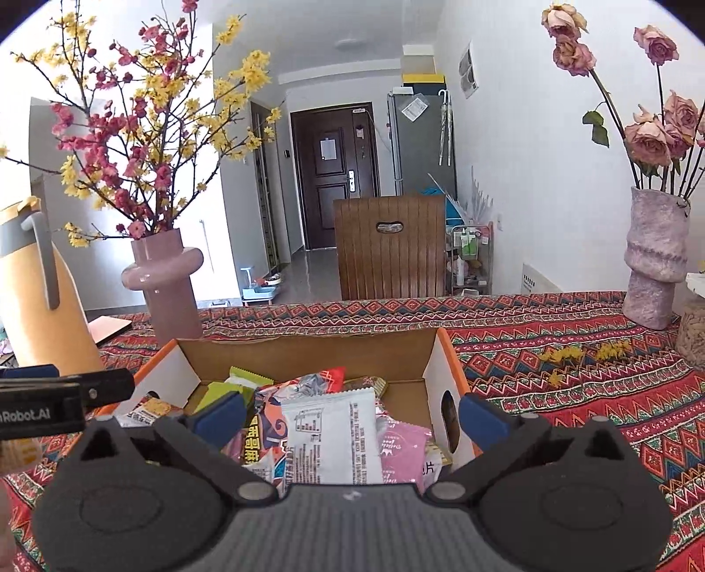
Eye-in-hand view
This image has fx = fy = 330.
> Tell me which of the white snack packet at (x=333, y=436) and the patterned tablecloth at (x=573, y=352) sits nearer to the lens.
The white snack packet
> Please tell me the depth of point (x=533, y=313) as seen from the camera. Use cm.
50.9cm
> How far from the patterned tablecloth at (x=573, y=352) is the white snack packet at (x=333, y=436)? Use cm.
33.4cm
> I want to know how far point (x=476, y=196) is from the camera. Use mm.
2104mm
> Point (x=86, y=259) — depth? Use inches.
108.7in
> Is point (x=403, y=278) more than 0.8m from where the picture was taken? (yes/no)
Yes
